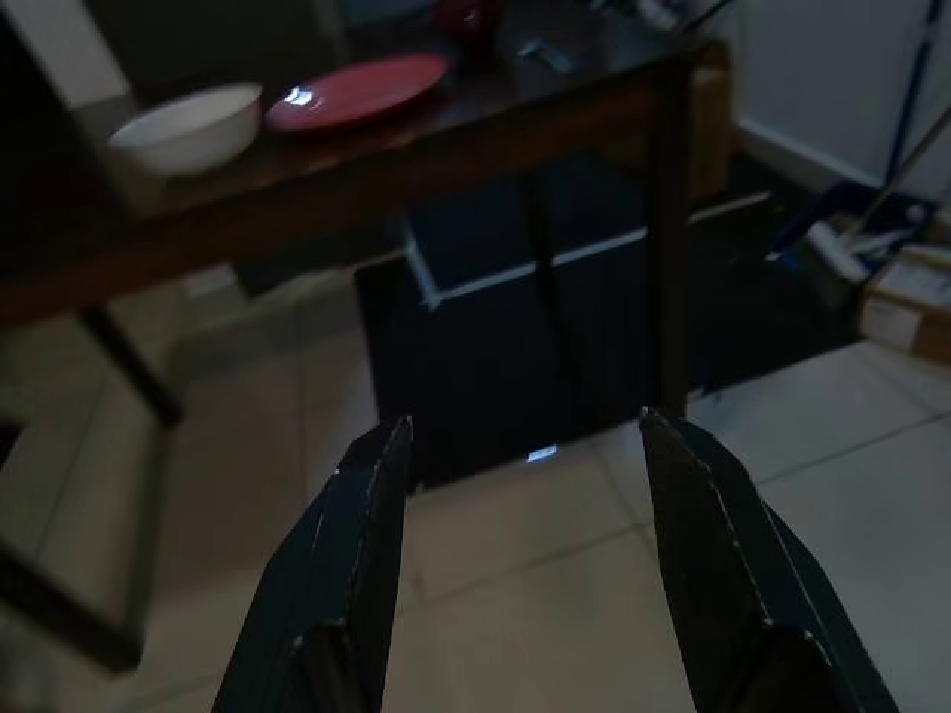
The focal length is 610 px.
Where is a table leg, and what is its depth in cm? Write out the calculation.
Position in the image: (669, 170)
Edge pixels: (646, 238), (686, 238)
Size in the image = 686 − 646 = 40 px
Physical size ≈ 4.9 cm
Distance from the camera = focal length × physical size ÷ size in the image = 610 × 4.9 ÷ 40 = 74.7 cm
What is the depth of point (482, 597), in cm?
90.8
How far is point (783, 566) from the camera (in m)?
0.07
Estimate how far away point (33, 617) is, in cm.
79.8
